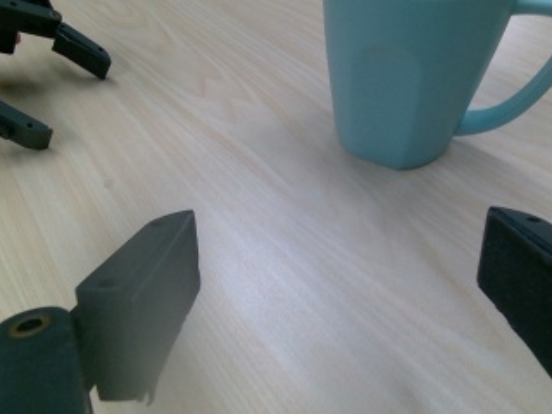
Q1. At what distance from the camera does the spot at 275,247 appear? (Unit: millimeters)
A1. Around 193 millimeters

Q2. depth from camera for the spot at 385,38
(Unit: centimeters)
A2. Around 15.3 centimeters

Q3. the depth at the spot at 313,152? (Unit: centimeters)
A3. Around 23.3 centimeters

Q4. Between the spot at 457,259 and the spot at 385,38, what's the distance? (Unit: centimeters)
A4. Around 10.8 centimeters

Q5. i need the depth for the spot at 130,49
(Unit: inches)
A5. Around 13.4 inches

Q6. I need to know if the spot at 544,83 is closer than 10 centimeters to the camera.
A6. No

